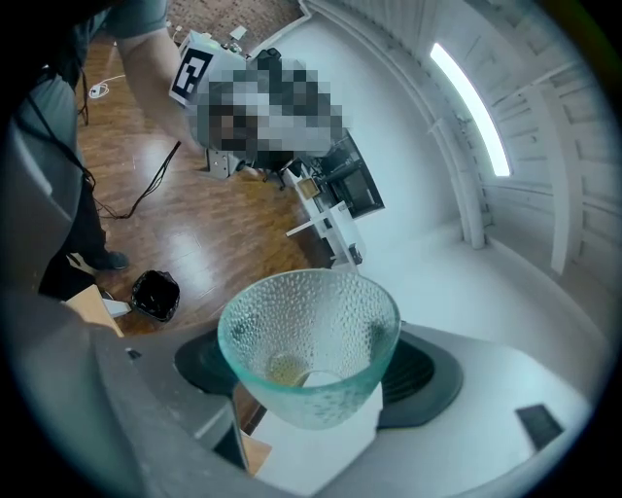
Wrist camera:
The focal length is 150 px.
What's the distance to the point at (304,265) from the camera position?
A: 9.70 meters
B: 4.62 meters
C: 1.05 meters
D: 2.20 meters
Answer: D
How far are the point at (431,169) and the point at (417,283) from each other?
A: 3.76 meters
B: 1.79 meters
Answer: B
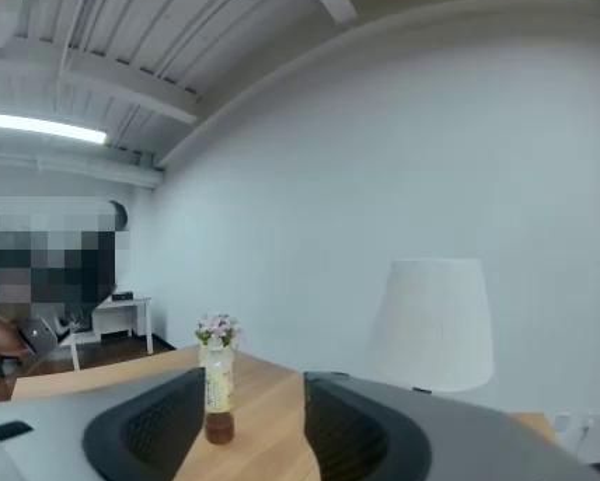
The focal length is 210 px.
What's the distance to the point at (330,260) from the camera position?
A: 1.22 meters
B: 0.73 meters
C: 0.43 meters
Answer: A
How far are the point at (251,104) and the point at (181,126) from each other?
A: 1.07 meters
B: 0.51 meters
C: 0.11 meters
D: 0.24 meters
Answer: A
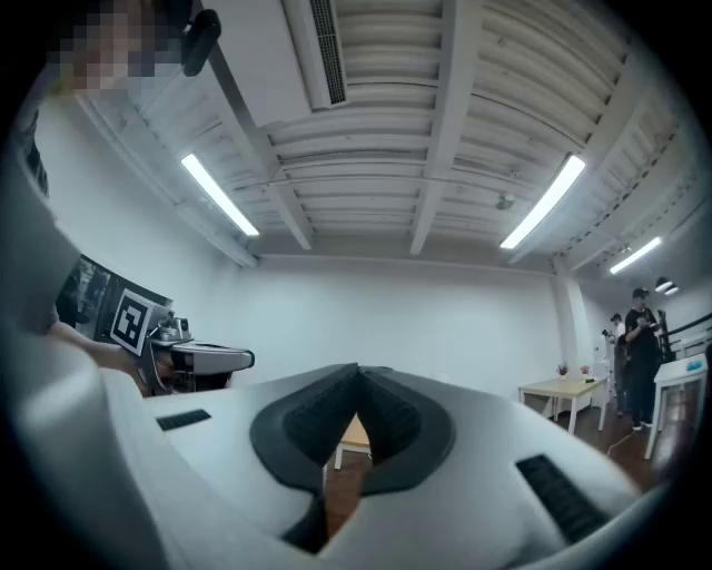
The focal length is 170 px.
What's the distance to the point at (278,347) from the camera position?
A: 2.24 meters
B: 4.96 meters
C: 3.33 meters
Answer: A
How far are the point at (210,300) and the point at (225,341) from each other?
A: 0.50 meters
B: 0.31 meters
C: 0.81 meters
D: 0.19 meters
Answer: C
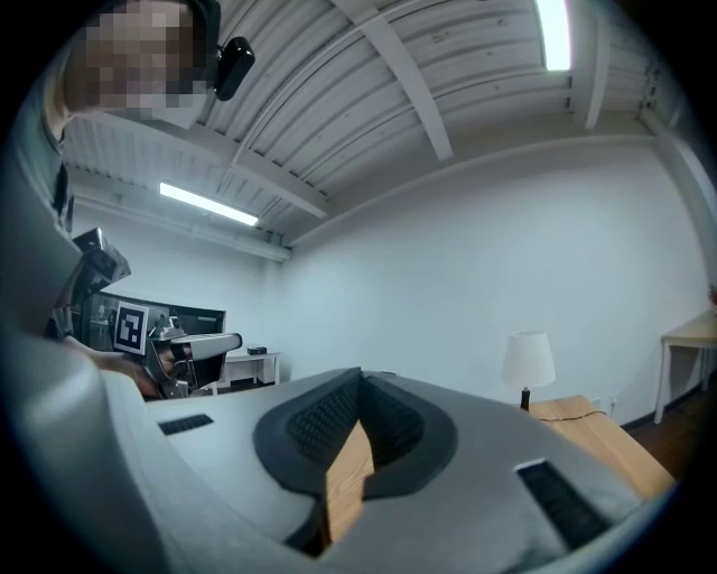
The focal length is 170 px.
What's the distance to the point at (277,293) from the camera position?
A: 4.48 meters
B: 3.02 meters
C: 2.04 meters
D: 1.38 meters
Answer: B
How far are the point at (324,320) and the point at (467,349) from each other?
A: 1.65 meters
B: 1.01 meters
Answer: A
